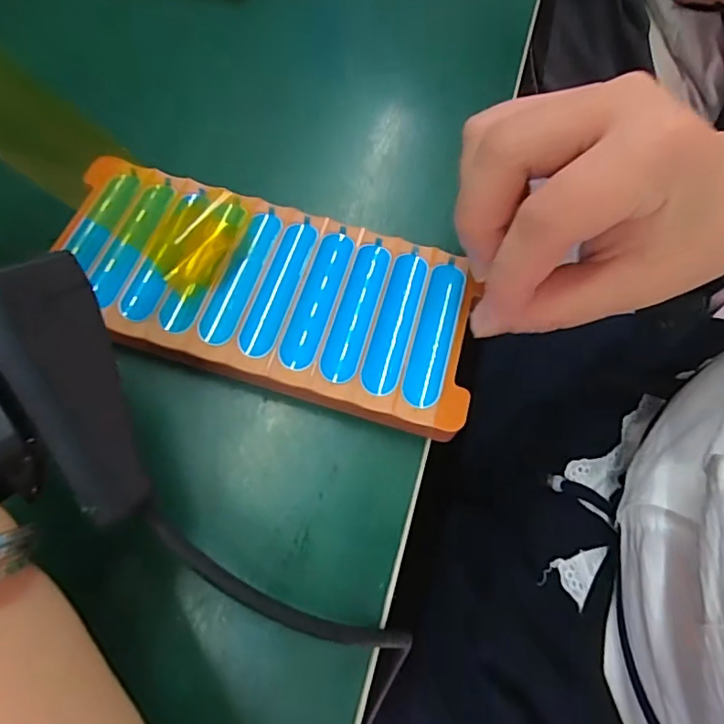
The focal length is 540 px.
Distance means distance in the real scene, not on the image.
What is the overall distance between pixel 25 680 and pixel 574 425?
1.028ft

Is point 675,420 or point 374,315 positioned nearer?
point 374,315

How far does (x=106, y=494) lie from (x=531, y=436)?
279 mm

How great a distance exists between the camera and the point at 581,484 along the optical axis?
13.25 inches

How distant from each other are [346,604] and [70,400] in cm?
10.8

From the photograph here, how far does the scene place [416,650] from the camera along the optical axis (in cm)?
33.7

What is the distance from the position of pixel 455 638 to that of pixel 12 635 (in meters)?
0.272

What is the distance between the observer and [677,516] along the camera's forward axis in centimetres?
24.3

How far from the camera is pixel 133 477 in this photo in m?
0.146

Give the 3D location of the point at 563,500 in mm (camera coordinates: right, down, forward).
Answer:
(123, 83, 340)

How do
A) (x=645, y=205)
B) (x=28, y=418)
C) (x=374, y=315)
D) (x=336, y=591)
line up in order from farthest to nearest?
1. (x=374, y=315)
2. (x=336, y=591)
3. (x=645, y=205)
4. (x=28, y=418)

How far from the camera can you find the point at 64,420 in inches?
5.41

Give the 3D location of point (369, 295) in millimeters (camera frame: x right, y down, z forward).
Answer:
(3, -27, 212)

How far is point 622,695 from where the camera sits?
0.268 metres

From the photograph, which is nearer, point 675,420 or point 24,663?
point 24,663

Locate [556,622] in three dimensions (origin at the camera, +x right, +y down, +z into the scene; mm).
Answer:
(107, 142, 315)

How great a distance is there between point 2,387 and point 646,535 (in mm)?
260

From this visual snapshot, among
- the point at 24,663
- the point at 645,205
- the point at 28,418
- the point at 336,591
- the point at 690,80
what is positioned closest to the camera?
the point at 24,663

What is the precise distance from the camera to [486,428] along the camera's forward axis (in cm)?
36.3

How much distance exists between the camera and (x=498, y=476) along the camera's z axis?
35.5 cm

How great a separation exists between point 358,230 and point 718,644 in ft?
0.602

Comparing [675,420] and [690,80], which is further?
[690,80]

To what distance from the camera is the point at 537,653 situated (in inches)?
12.35
